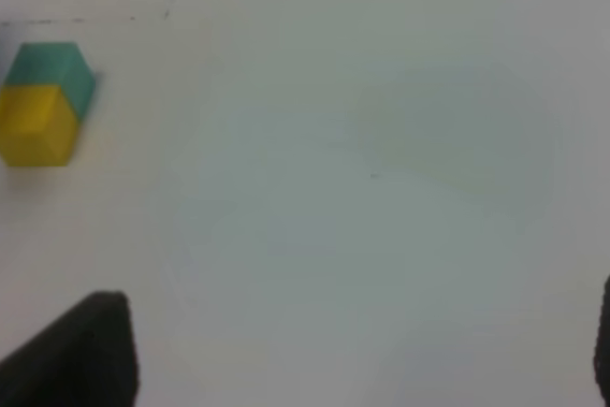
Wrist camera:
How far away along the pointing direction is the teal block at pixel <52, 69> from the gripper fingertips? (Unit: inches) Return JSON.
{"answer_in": 10.4}
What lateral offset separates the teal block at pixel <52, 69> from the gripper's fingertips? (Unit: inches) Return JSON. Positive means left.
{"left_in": 6.5}
